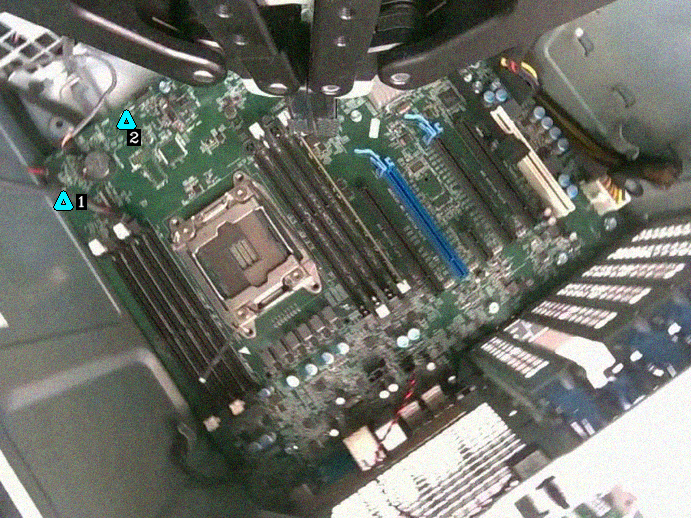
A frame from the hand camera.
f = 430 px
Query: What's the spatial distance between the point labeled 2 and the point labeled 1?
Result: about 76 mm
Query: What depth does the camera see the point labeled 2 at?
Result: about 309 mm
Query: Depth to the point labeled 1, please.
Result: about 309 mm
